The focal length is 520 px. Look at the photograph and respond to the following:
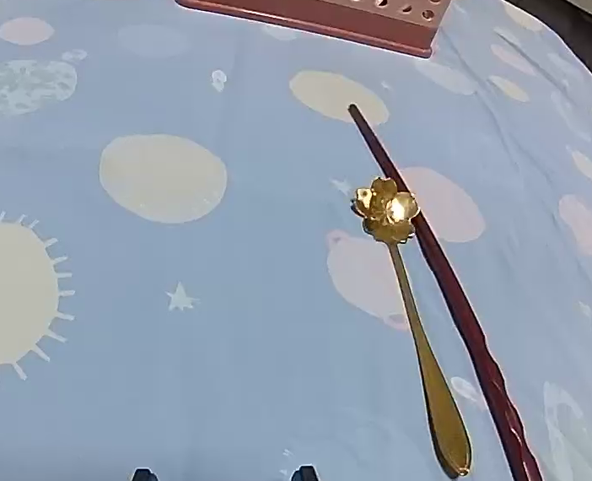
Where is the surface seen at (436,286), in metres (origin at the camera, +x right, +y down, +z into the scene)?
(0.055, 0.016, 0.197)

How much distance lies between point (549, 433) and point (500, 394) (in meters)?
0.026

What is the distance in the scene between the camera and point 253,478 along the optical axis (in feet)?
0.417

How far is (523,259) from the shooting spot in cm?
22.8

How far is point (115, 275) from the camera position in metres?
0.159

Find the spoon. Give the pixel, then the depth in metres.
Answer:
(406, 304), 0.186 metres

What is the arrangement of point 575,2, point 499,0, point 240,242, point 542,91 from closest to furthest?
point 240,242, point 542,91, point 499,0, point 575,2

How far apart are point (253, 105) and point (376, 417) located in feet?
0.519

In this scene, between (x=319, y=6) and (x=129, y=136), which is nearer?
(x=129, y=136)

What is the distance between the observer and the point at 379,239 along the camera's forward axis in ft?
0.672

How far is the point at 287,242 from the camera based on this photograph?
0.189m

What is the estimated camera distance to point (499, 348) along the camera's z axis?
186mm

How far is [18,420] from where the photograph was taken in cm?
11.8

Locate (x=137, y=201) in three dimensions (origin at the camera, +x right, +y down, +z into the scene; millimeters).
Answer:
(-57, -15, 183)

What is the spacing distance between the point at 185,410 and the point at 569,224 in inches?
9.26

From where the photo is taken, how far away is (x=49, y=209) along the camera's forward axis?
16.9 cm

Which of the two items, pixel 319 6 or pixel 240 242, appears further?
pixel 319 6

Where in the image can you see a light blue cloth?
(52, 389)

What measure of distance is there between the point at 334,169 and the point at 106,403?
14.1 centimetres
